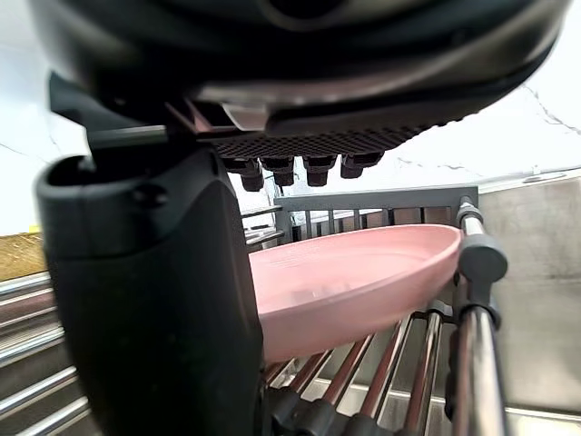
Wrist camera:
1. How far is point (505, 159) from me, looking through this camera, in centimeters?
33.6cm
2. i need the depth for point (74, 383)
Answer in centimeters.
14.5cm
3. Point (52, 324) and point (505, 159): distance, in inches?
18.3in
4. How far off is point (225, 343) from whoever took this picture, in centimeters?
5.5cm
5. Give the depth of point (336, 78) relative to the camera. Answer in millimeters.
49mm
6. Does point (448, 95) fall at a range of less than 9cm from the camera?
Yes
